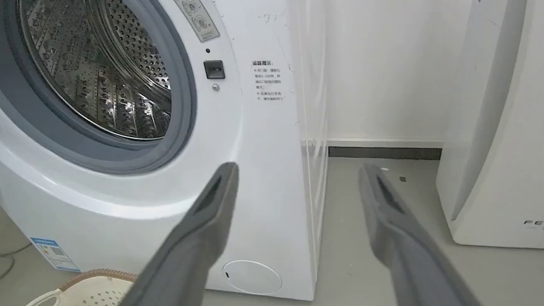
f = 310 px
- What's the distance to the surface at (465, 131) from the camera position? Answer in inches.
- Roughly 22.4in
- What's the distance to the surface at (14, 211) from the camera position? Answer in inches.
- Roughly 24.1in
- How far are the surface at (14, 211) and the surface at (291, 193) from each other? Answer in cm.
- Roughly 56.4cm
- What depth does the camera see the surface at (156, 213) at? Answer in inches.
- Roughly 20.6in
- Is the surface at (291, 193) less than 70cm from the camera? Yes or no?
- Yes
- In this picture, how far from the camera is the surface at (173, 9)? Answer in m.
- Roughly 0.337m
